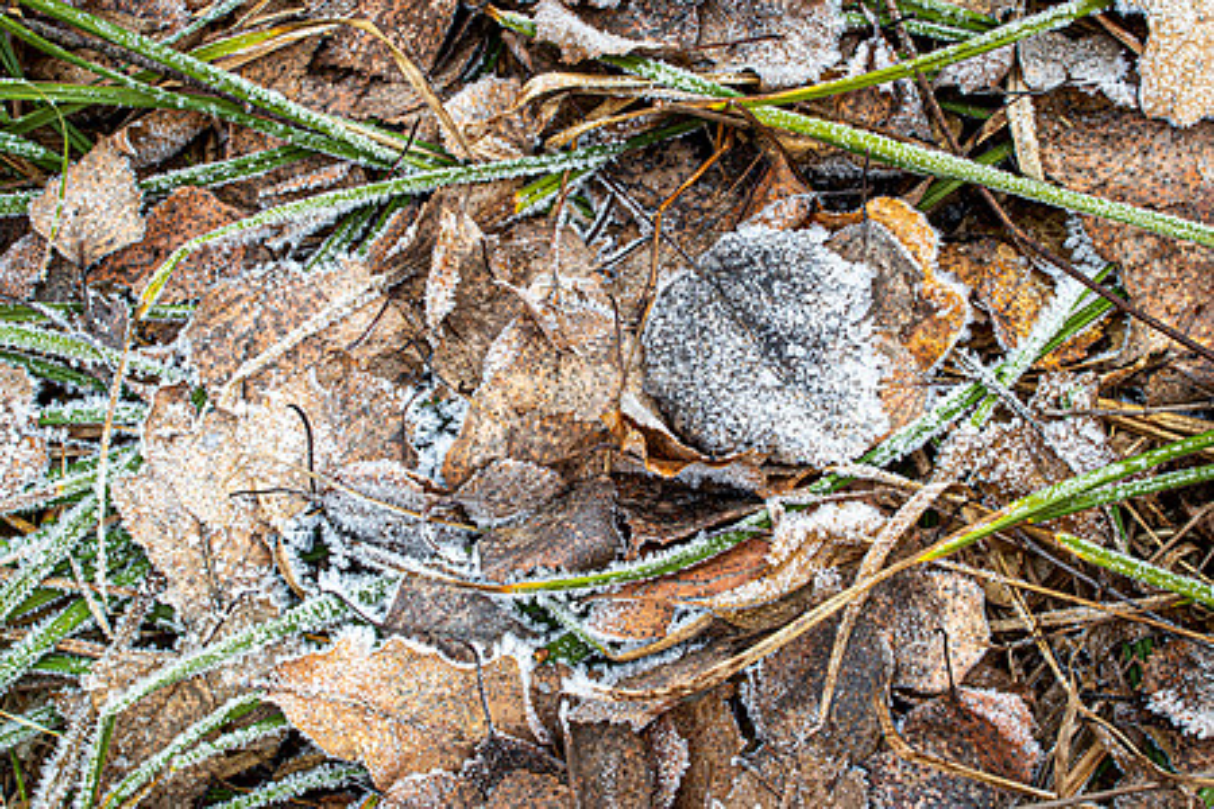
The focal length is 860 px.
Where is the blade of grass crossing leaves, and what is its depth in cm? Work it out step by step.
Location: (379, 195)
Opposite edges: (152, 276), (648, 141)
Apparent size = √((648 − 152)² + (276 − 141)²) = 514 px
Real size ≈ 9.9 cm
Depth = focal length × real size / apparent size = 860 × 9.9 / 514 = 16.6 cm
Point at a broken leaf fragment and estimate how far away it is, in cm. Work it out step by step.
Location: (397, 705)
Opposite edges: (268, 694), (527, 715)
Apparent size = √((527 − 268)² + (715 − 694)²) = 260 px
Real size ≈ 4.7 cm
Depth = focal length × real size / apparent size = 860 × 4.7 / 260 = 15.5 cm
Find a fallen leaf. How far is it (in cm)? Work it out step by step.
Location: (743, 573)
Opposite edges: (594, 629), (883, 519)
Apparent size = √((883 − 594)² + (629 − 519)²) = 309 px
Real size ≈ 5.5 cm
Depth = focal length × real size / apparent size = 860 × 5.5 / 309 = 15.3 cm
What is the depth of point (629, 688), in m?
0.15
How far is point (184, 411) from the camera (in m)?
0.17
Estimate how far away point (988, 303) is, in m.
0.16
